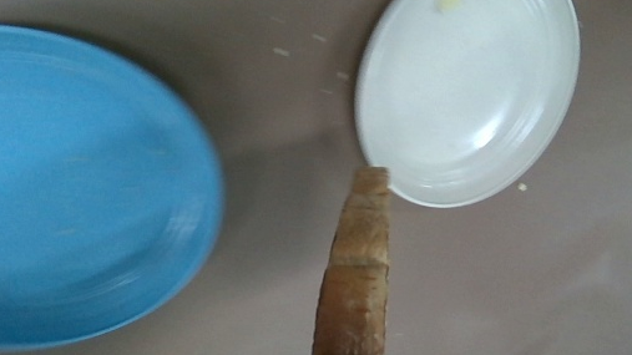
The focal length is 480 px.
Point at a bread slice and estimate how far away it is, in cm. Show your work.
Position in the image: (353, 299)
Edge pixels: (321, 295), (387, 299)
Size in pixels = √((387 - 321)² + (299 - 295)²) = 66 px
Physical size ≈ 1.8 cm
Depth = focal length × physical size / size in pixels = 480 × 1.8 / 66 = 13.1 cm
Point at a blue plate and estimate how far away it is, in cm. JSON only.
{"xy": [97, 181], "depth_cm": 29.7}
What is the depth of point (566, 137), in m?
0.480
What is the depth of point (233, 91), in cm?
31.5
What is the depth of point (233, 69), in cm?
30.9
